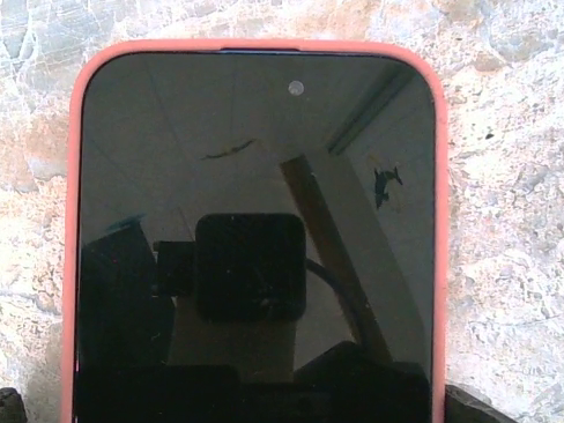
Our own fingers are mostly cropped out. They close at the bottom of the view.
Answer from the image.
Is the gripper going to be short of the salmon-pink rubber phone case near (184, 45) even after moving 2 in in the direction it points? Nope.
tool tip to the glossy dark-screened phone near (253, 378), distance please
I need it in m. Approx. 0.013 m.
